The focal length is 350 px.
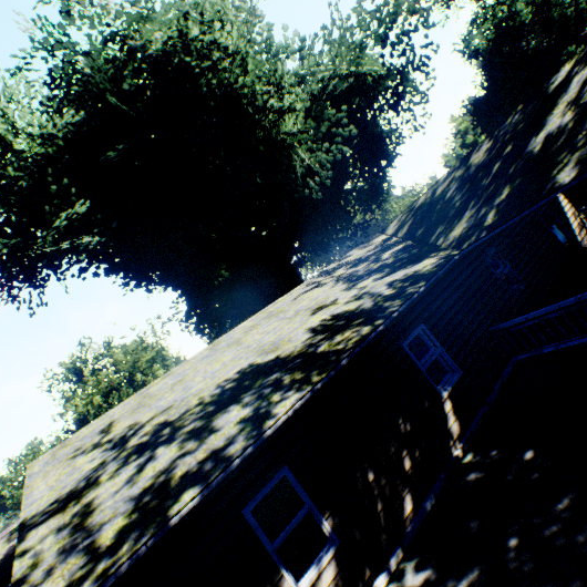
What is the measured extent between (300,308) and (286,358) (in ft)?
11.5

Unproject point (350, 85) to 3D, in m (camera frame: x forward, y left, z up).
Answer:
(20.73, -3.43, 12.42)

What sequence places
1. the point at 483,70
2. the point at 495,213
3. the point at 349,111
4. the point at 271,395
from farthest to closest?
the point at 483,70 → the point at 349,111 → the point at 495,213 → the point at 271,395

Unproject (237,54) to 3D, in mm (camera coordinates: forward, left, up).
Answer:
(14439, 2324, 9963)

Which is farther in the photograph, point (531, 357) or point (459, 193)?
point (459, 193)

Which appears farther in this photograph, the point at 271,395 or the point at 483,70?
the point at 483,70

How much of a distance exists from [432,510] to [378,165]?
20.2 meters

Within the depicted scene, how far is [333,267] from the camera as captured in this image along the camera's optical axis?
14.7 m

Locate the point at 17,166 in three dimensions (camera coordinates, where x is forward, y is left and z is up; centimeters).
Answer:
(1565, 1231, 566)

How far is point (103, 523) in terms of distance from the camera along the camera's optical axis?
504 cm

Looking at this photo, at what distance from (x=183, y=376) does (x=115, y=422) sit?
6.37 ft

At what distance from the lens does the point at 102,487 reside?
605 cm

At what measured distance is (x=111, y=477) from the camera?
6.24 meters

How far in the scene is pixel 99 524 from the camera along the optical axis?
16.6 feet

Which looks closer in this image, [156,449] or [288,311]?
[156,449]

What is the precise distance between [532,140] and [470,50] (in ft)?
276

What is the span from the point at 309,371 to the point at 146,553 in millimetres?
3577

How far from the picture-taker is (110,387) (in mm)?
44180

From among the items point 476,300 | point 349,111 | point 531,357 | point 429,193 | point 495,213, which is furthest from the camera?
point 349,111

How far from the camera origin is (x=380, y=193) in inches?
987

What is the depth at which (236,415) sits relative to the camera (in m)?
6.19

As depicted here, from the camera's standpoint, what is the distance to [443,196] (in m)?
12.5

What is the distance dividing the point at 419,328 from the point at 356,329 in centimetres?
268
